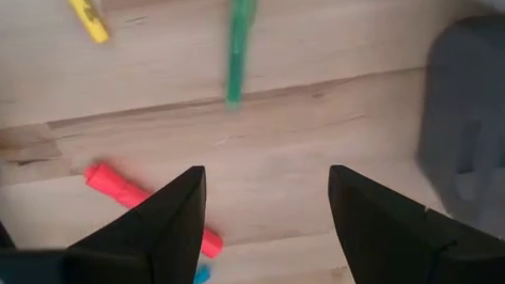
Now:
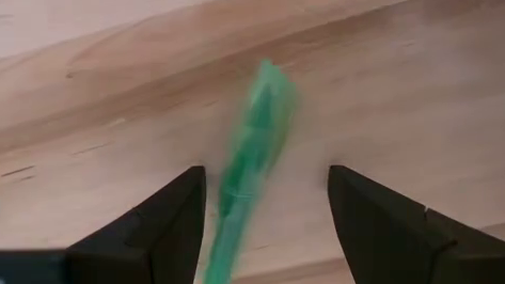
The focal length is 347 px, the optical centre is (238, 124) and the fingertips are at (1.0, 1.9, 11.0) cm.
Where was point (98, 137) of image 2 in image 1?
[183, 3]
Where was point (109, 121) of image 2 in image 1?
out of view
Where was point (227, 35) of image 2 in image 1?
out of view
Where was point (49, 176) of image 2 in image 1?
[153, 23]
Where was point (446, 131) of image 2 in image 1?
[357, 18]
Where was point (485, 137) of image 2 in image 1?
[376, 23]
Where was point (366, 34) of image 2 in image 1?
out of view
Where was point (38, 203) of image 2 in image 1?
[144, 39]
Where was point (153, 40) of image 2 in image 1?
out of view
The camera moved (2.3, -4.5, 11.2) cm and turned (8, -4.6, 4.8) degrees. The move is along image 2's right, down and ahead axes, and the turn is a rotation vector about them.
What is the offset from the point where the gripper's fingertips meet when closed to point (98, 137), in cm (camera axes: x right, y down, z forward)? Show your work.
Same point in image 1: (183, 3)
Lens distortion: small
Corrected for the turn = (183, 3) rotated by (-8, 4.6, -4.8) degrees = (205, 60)
Parallax in x = 205 - 98 = 107 px
Pixels from centre = 205 - 238 = -33 px
Depth = (focal length * move right - pixels from centre * move ahead) / parallax = (347 * 2.3 - (-33) * 11.2) / 107 = (798.1 - (-369.6)) / 107 = 1167.7 / 107 = 10.9 cm
Right of the camera = (x - centre x) * depth / focal length = (98 - 238) * 10.9 / 347 = -4.4 cm
Down from the camera = (y - centre y) * depth / focal length = (137 - 124) * 10.9 / 347 = 0.4 cm
Offset = (right, down, depth) - fingertips = (-4.4, 0.4, 10.9) - (1.0, 1.9, 11.0) = (-5.4, -1.5, -0.1) cm
Between the fingers? no
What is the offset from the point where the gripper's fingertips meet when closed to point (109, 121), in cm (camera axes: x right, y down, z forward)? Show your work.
Same point in image 1: out of view, so can't triangulate
Estimated depth ≈ 10.6 cm
Right of the camera = (x - centre x) * depth / focal length = (109 - 238) * 10.6 / 347 = -3.9 cm
Down from the camera = (y - centre y) * depth / focal length = (121 - 124) * 10.6 / 347 = -0.1 cm
Offset = (right, down, depth) - fingertips = (-3.9, -0.1, 10.6) - (1.0, 1.9, 11.0) = (-4.9, -2.0, -0.4) cm
Between the fingers? no
